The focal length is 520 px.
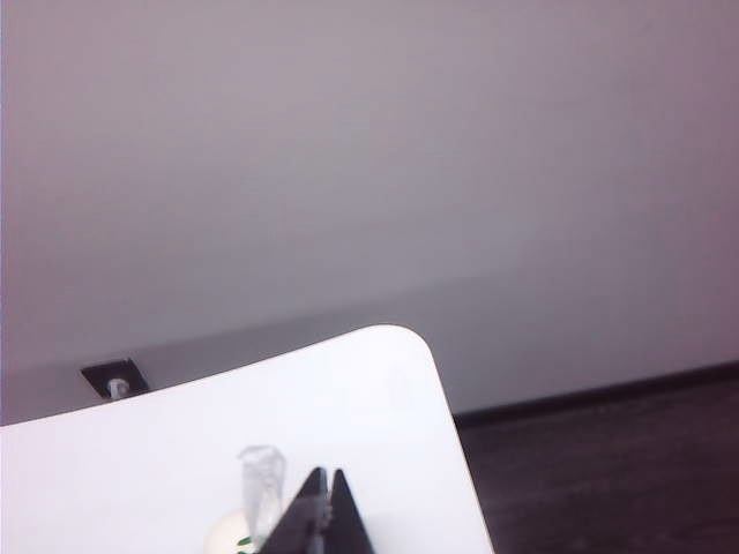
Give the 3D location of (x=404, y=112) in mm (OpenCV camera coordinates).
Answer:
(38, -218, 703)

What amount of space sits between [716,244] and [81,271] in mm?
1064

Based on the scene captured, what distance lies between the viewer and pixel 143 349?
90.9cm

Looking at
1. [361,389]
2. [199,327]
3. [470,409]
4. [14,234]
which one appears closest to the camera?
[361,389]

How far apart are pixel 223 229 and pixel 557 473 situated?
0.90 metres

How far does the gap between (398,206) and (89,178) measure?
425 mm

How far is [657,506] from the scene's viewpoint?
1084mm

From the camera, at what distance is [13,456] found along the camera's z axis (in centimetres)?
45.7

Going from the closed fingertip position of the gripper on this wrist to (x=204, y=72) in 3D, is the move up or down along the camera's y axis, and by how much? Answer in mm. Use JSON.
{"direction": "up", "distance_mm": 280}

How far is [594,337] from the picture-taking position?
1.09 meters

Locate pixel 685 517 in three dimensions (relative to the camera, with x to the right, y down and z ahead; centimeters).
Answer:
(62.2, 48.8, 105.7)

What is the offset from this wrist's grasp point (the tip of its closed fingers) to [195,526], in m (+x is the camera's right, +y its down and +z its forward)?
(-0.123, 0.146, 0.289)

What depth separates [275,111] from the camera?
67.4 centimetres

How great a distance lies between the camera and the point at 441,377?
1.10 meters

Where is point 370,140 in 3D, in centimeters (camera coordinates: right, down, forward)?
(-0.8, -18.6, 72.0)

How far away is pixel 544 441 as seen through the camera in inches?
48.65

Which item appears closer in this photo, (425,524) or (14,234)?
(425,524)

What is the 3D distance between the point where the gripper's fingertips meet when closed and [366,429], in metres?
0.34

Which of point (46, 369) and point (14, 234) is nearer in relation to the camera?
point (14, 234)

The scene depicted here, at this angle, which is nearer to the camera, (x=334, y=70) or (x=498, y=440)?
(x=334, y=70)

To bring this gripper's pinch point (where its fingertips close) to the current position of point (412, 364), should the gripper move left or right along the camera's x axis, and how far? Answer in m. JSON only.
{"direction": "right", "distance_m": 0.042}

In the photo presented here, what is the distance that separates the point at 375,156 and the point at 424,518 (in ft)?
1.65

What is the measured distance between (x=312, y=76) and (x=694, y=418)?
45.26 inches

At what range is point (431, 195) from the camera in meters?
0.80

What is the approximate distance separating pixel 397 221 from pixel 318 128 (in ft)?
0.64

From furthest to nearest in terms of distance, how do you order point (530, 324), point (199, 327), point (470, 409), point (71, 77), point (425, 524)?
point (470, 409) → point (530, 324) → point (199, 327) → point (71, 77) → point (425, 524)

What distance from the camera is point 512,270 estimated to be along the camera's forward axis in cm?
92.6
